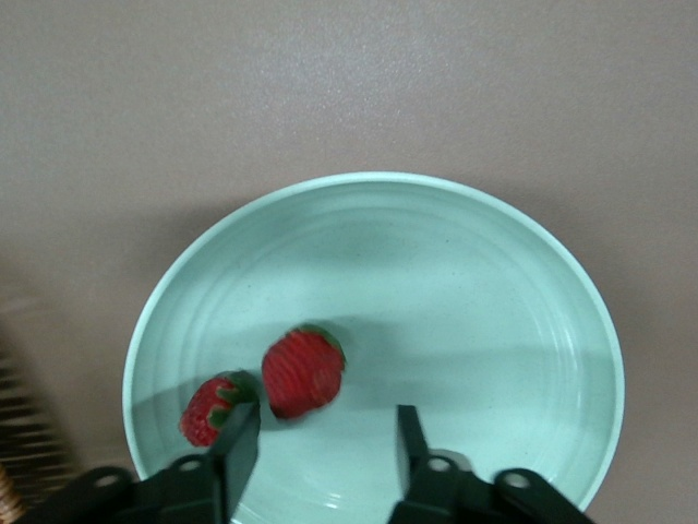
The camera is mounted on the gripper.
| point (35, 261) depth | 0.18m |
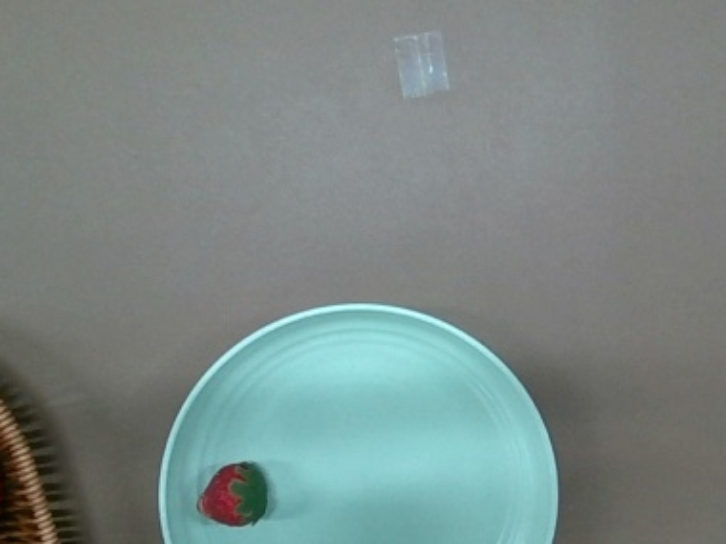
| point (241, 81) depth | 0.38m |
